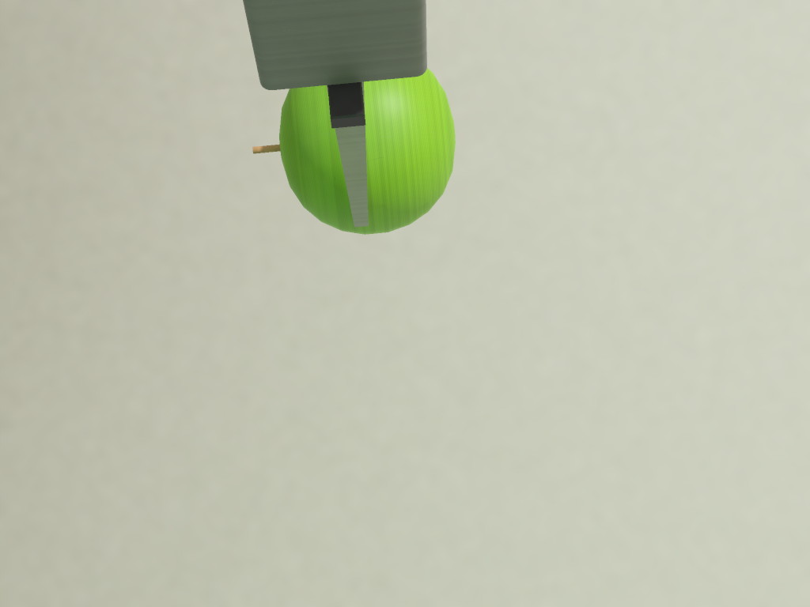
(1) Is the separation between point (x=415, y=86) and the camera under 0.2m?
Solution: No
(2) what is distance of point (x=251, y=60) to the camera
In m, please. Leave out the unit.
Solution: 1.58
(3) How far is point (x=442, y=70) from me, looking through this camera in m? Leave out the unit.
Solution: 1.57
(4) What's the distance from my viewpoint to point (x=461, y=132) in m? Leave out the unit.
Solution: 1.54
(5) How far does the camera sit from point (x=525, y=404) in m? Leave out the unit.
Solution: 1.43
(6) What is the distance between the camera and point (x=756, y=61) in m? Leave out the unit.
Solution: 1.57
